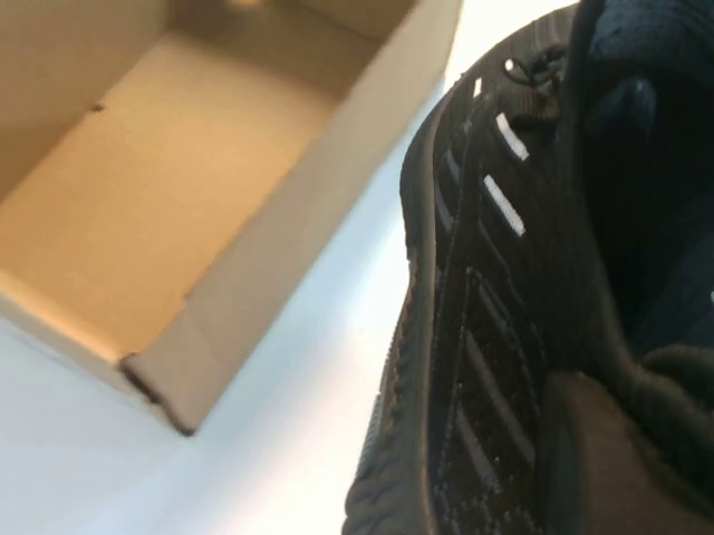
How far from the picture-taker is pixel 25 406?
39.6cm

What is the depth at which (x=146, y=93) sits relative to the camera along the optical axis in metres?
0.50

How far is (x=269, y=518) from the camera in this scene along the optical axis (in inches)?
14.43

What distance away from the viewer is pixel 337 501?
1.211 ft

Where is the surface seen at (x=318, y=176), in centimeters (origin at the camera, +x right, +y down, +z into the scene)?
(-1.8, -5.6, 35.3)

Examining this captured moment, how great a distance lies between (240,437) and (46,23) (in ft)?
0.91

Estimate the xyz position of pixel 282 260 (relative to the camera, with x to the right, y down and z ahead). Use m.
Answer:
(-0.039, -0.012, 0.370)

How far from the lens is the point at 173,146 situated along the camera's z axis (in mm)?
474

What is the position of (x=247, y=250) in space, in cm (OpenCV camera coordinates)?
(-5.0, -1.5, 31.6)

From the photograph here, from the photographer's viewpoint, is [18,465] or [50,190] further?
[50,190]

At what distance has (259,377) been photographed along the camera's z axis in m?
0.40

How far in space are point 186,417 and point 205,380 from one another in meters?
0.02

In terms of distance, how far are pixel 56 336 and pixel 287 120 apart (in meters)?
0.24

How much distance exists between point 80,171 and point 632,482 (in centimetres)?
45.9

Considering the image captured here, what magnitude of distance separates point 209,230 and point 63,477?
170mm

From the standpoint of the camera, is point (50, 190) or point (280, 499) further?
point (50, 190)

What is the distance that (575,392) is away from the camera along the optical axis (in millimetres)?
100

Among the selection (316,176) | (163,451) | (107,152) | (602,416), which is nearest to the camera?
(602,416)

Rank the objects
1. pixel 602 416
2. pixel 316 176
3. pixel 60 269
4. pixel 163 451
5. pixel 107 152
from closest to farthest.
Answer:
1. pixel 602 416
2. pixel 316 176
3. pixel 163 451
4. pixel 60 269
5. pixel 107 152

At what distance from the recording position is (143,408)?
388 mm

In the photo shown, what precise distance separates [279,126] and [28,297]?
0.779ft

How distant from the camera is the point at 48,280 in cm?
43.0

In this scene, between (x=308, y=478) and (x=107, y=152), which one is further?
(x=107, y=152)
